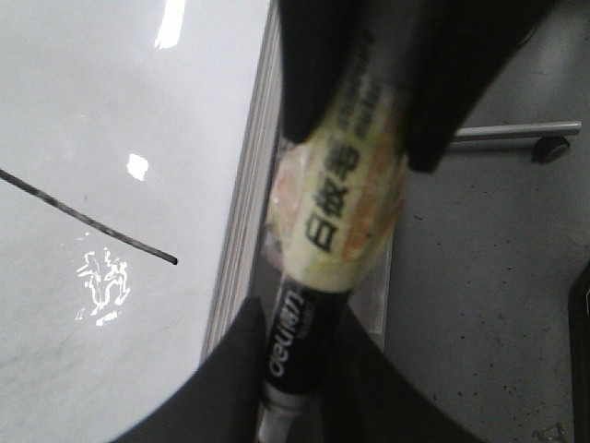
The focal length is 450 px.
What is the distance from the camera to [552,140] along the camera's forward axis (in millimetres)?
964

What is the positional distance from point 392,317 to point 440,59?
1.017 m

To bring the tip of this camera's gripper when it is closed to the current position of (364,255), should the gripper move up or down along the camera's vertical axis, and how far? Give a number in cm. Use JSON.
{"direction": "up", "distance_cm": 2.3}

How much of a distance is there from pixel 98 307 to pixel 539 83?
1.108 meters

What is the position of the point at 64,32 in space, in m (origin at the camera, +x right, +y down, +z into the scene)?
(-0.110, -0.081, 0.220)

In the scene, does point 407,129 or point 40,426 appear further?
point 40,426

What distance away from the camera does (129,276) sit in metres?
0.214

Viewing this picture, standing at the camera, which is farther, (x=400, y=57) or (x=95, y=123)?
(x=95, y=123)

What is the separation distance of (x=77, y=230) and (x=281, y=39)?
17.6cm

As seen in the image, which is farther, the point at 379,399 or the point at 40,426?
the point at 40,426

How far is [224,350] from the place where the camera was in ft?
0.280

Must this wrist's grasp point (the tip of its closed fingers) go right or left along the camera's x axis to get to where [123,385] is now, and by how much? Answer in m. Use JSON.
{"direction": "left", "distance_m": 0.076}

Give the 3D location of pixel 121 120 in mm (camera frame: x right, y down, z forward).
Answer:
(-86, -41, 225)

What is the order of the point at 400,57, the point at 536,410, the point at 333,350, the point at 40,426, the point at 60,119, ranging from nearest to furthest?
the point at 400,57 < the point at 333,350 < the point at 40,426 < the point at 60,119 < the point at 536,410

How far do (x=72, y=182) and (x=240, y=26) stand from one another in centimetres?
12.7

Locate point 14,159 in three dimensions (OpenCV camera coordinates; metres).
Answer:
(-0.123, -0.019, 0.202)

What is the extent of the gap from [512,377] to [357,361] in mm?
953

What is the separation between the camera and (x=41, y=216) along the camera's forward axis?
20.3 cm

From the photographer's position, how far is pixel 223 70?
254mm

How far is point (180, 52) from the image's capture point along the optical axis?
0.801 ft

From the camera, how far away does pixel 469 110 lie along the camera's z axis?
0.065 metres

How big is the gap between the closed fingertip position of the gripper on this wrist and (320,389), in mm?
21

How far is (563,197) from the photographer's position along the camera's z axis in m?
0.958

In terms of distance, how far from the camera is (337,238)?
0.081 meters

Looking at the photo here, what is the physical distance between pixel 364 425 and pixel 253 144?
0.660 ft

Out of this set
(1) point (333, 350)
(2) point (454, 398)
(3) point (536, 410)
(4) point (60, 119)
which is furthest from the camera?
(2) point (454, 398)

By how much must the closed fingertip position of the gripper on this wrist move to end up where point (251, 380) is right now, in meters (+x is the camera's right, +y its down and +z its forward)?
(-0.007, -0.003, -0.040)
